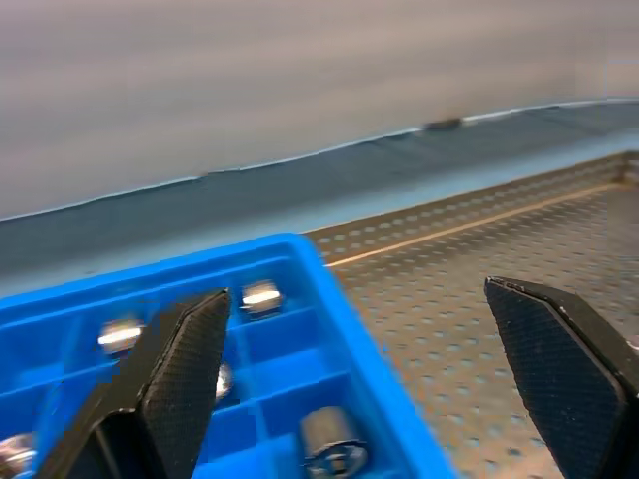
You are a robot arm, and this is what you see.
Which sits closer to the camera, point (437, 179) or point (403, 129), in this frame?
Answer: point (437, 179)
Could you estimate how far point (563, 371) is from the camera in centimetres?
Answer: 7.3
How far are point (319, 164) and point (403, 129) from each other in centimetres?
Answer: 17.3
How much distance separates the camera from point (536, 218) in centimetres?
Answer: 41.8
